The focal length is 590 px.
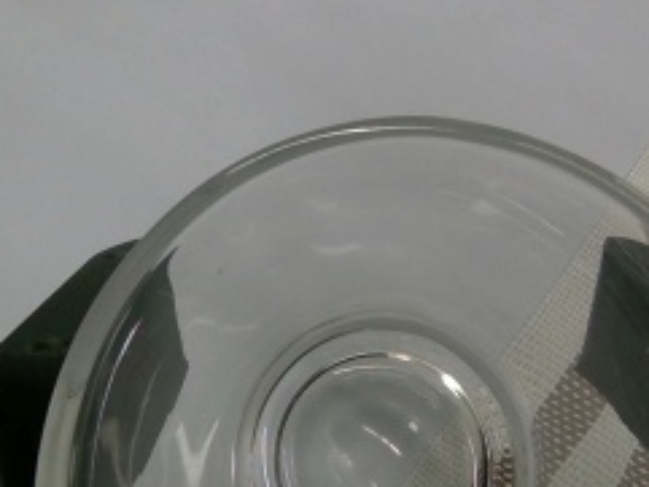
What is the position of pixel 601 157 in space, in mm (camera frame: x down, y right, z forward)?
(-26, 84, 175)

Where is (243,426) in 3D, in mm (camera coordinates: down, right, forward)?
(40, -17, 128)

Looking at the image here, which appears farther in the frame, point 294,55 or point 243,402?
point 294,55

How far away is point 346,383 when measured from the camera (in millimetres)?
135

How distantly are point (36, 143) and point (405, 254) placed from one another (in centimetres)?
11.8

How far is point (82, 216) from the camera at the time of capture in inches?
6.68

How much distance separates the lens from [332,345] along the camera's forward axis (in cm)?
14.1

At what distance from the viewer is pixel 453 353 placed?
0.463 ft

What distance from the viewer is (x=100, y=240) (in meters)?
0.167

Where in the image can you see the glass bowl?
[399,356]

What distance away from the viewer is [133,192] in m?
0.173

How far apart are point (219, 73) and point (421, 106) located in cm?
6.6

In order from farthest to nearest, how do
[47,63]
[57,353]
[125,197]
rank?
[47,63], [125,197], [57,353]

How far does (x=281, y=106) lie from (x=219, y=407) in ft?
0.321

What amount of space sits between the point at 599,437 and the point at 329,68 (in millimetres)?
131

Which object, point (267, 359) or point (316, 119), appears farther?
point (316, 119)

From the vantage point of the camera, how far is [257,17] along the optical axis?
19.9cm

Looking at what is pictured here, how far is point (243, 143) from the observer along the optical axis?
17.9 cm
